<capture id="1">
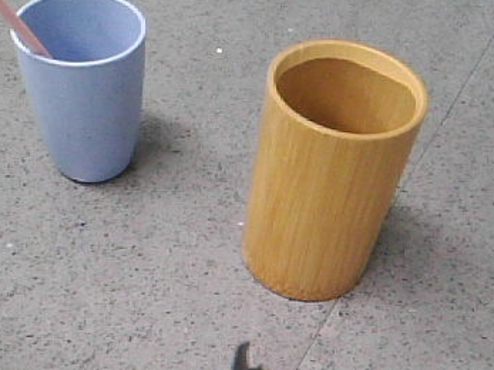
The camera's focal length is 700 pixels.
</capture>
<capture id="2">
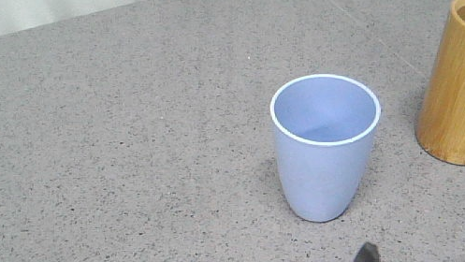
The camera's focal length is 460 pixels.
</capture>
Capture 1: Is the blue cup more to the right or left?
Left.
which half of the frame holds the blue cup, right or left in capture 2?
Right.
